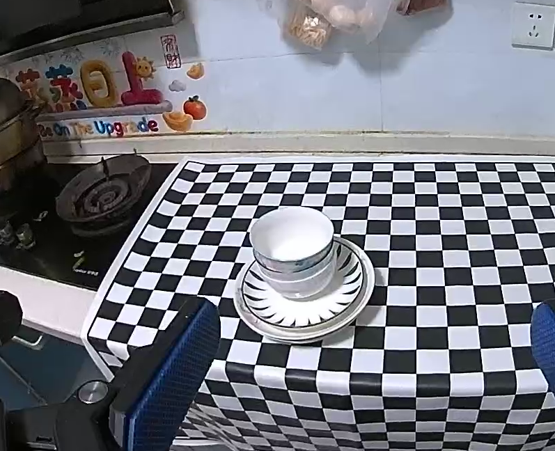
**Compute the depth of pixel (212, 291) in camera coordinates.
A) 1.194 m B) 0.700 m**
B) 0.700 m

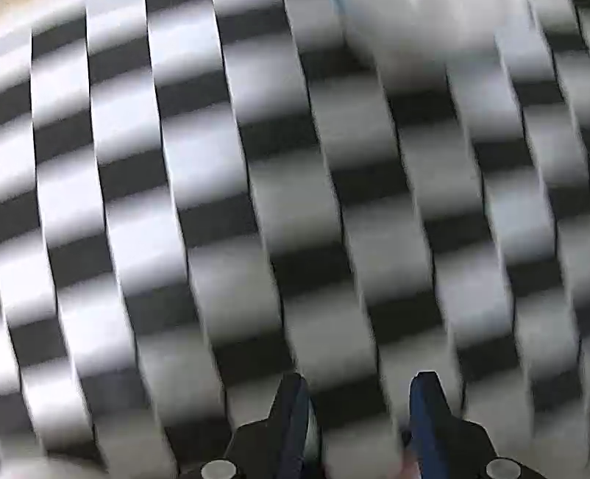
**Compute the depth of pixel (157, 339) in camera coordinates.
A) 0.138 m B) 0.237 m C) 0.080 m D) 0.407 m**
B) 0.237 m

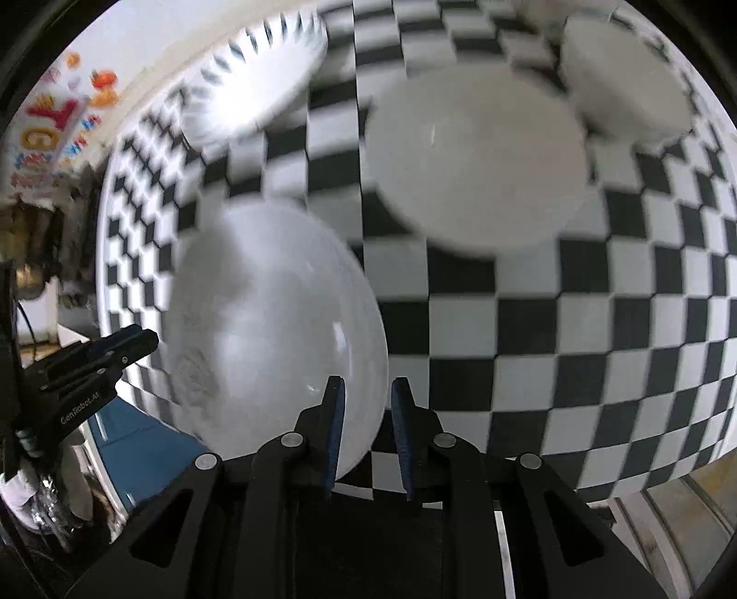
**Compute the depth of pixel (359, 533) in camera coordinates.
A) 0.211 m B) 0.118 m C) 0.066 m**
A) 0.211 m

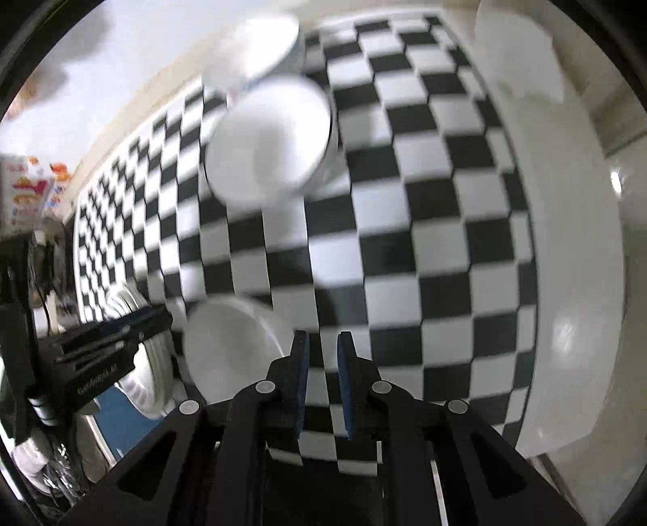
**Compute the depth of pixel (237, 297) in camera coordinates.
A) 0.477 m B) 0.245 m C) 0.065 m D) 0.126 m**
B) 0.245 m

